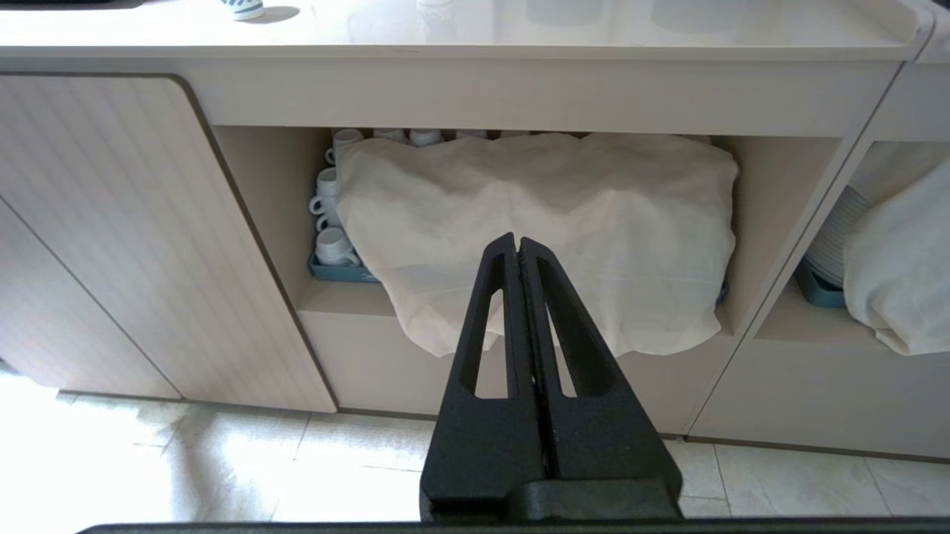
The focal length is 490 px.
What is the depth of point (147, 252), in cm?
82.8
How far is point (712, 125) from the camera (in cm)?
57.0
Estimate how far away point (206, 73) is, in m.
0.59
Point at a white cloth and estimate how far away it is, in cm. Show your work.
Pixel: (618, 197)
Edges: (354, 244), (732, 244)
Size in pixels = 732 − 354 = 378 px
Actual size ≈ 65.9 cm
Depth = focal length × actual size / size in pixels = 490 × 65.9 / 378 = 85.4 cm
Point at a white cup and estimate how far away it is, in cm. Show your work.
Pixel: (335, 247)
Edges: (338, 228), (338, 265)
Size in pixels = 265 − 228 = 37 px
Actual size ≈ 7.0 cm
Depth = focal length × actual size / size in pixels = 490 × 7.0 / 37 = 92.7 cm
